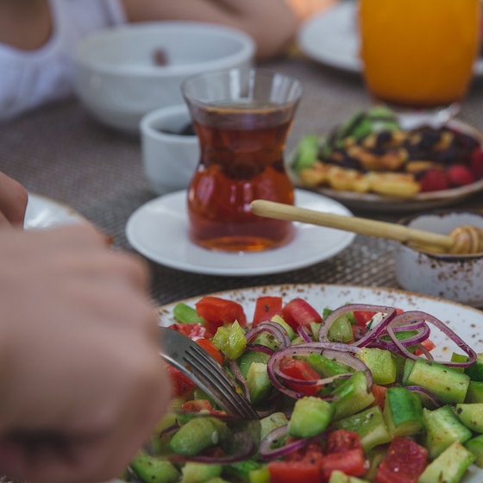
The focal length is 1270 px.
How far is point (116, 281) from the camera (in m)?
0.407
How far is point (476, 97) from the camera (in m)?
0.970
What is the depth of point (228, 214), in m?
0.668
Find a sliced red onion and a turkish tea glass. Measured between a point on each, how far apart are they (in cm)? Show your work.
Sliced red onion: at (315, 348), depth ≈ 52.8 cm
Turkish tea glass: at (241, 157), depth ≈ 66.8 cm
Difference across the image ≈ 9.8 cm
Depth difference = 66.8 - 52.8 = 14.0 cm
Straight-line distance = sqrt(difference across the image^2 + depth difference^2) = sqrt(9.8^2 + 14.0^2) = 17.1 cm
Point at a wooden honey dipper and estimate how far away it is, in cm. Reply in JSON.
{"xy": [383, 228], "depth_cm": 61.5}
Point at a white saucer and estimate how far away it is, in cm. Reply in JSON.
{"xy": [181, 254], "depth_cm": 66.2}
